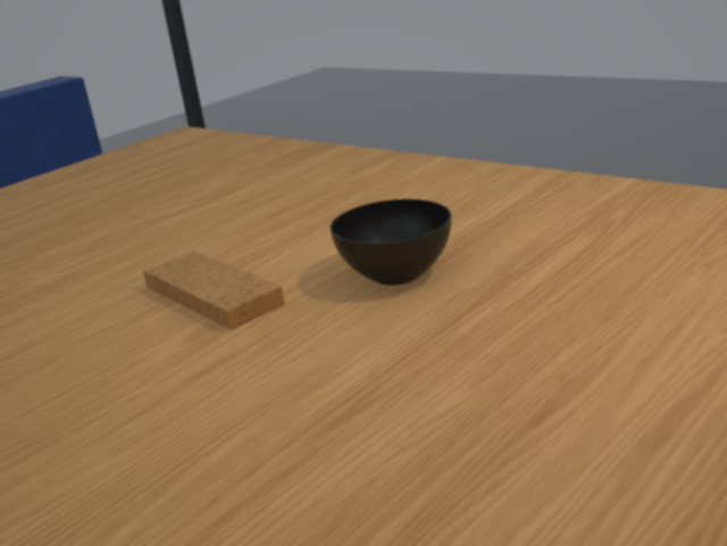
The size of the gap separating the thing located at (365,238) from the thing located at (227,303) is 52 millimeters.
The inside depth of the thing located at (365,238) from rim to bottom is 44 millimeters.
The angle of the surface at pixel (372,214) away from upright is 10°.
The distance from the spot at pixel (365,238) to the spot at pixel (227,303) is 136 millimeters.
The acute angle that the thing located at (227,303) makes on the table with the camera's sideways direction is 48°.
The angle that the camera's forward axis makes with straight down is 66°.
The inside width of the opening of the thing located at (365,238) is 93 millimeters.
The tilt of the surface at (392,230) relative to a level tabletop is 60°.
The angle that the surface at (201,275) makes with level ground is 0°.
